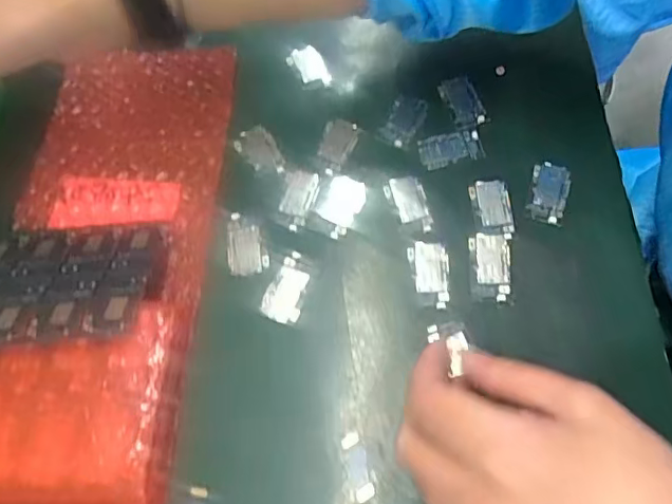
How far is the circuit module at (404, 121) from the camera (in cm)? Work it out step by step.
Edge pixels: (417, 97), (393, 146)
True size ~ 3.5 cm
Size in the image = sqrt((417 - 393)**2 + (146 - 97)**2) = 55 px
Focal length ~ 590 px
Distance from the camera = focal length * true size / size in the image = 590 * 3.5 / 55 = 37.5 cm
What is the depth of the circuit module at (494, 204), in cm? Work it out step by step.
Edge pixels: (486, 180), (497, 233)
True size ~ 3.2 cm
Size in the image = sqrt((497 - 486)**2 + (233 - 180)**2) = 54 px
Distance from the camera = focal length * true size / size in the image = 590 * 3.2 / 54 = 35.0 cm
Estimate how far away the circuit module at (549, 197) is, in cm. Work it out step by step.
Edge pixels: (554, 163), (544, 223)
True size ~ 3.6 cm
Size in the image = sqrt((554 - 544)**2 + (223 - 163)**2) = 61 px
Distance from the camera = focal length * true size / size in the image = 590 * 3.6 / 61 = 34.8 cm
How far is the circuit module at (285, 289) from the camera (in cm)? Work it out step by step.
Edge pixels: (297, 254), (277, 323)
True size ~ 3.9 cm
Size in the image = sqrt((297 - 277)**2 + (323 - 254)**2) = 72 px
Distance from the camera = focal length * true size / size in the image = 590 * 3.9 / 72 = 32.0 cm
